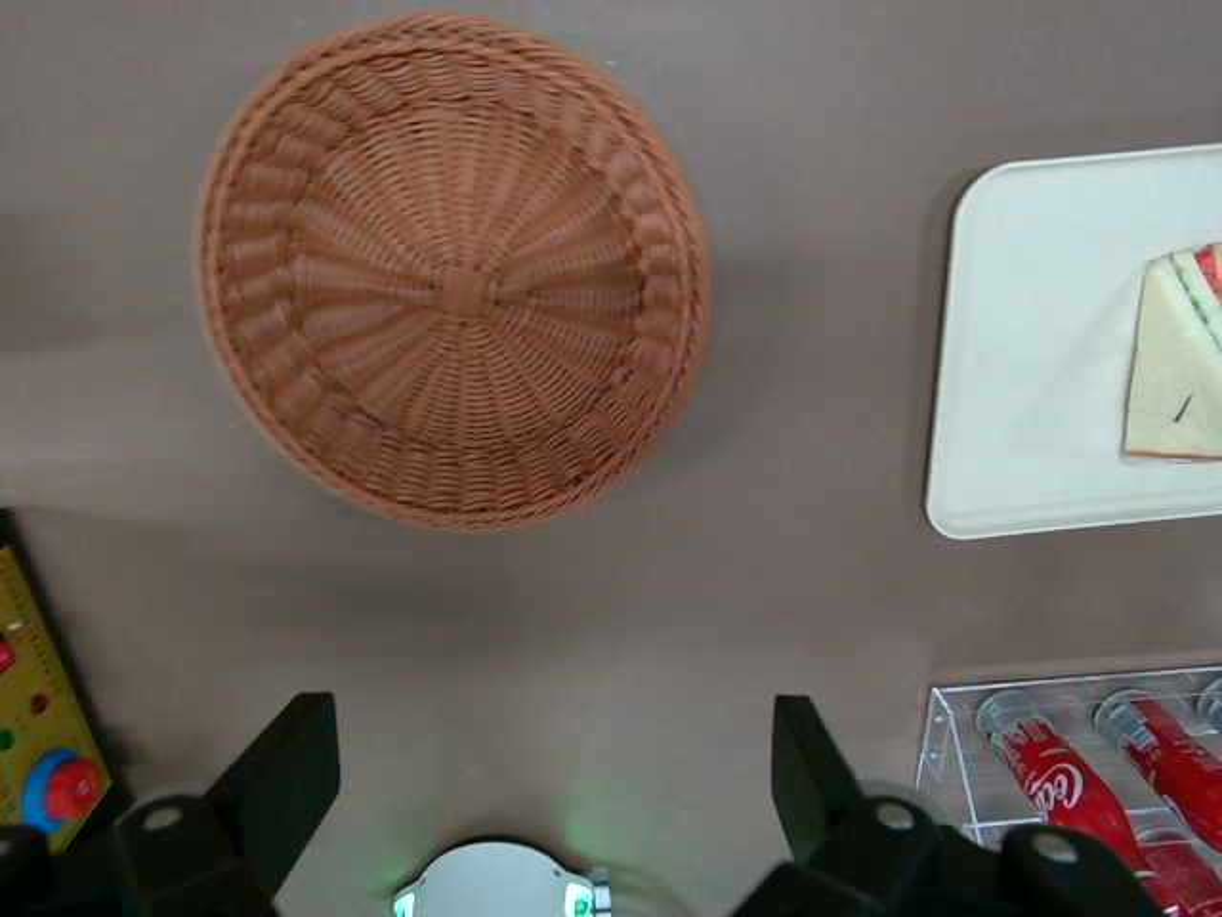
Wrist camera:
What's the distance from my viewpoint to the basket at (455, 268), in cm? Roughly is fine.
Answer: 46 cm
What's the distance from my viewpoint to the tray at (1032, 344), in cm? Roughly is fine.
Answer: 50 cm
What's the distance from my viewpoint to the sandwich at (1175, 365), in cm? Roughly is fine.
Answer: 52 cm
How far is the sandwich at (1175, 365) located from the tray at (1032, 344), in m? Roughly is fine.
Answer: 0.11 m
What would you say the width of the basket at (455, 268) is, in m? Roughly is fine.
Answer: 0.29 m
